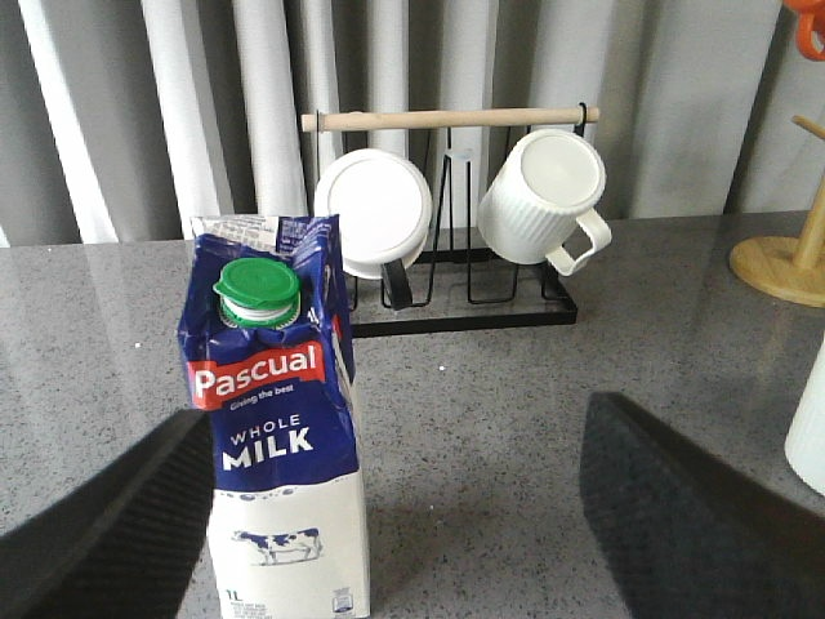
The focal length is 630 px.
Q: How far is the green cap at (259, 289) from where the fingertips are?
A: 5.7 in from the fingertips.
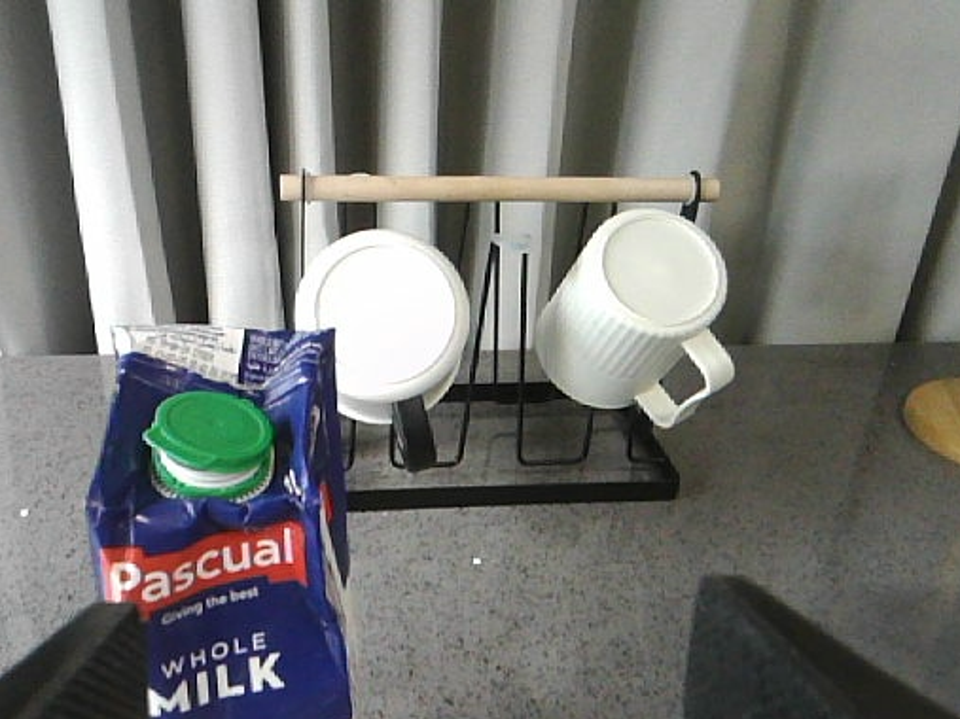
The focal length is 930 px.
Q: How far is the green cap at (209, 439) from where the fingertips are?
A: 5.4 in from the fingertips.
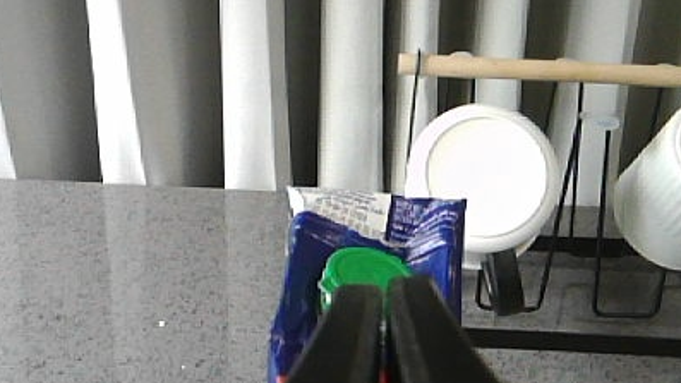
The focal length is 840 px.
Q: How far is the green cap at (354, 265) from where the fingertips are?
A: 5.8 in from the fingertips.
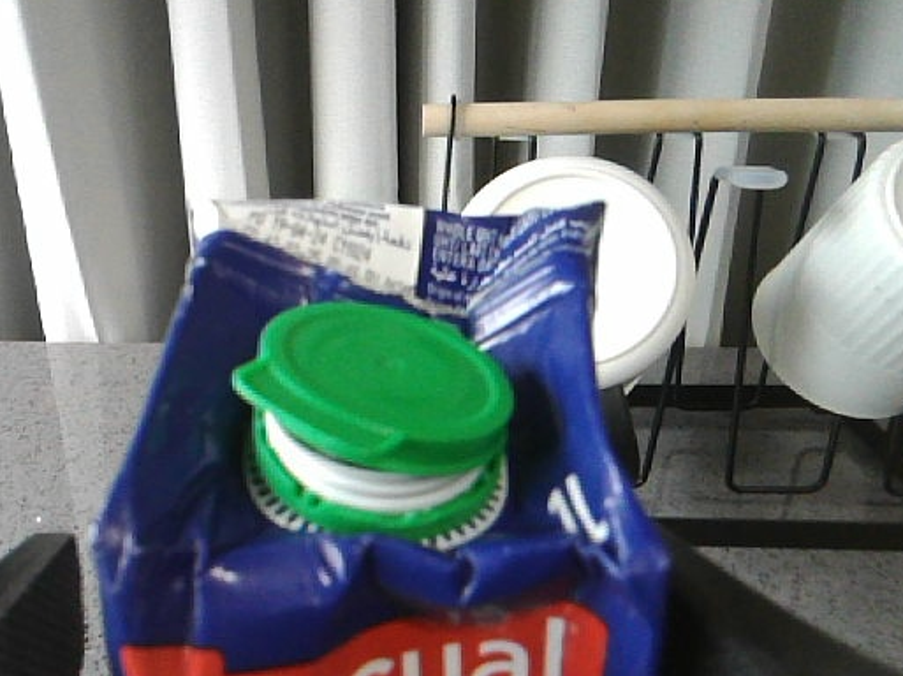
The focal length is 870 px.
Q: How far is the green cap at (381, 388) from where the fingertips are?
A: 1.4 in from the fingertips.
